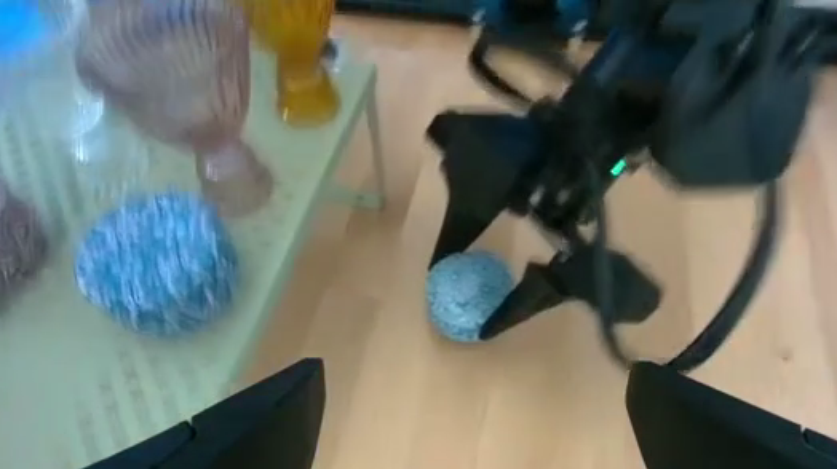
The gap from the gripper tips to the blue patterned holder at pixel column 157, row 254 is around 17 centimeters.
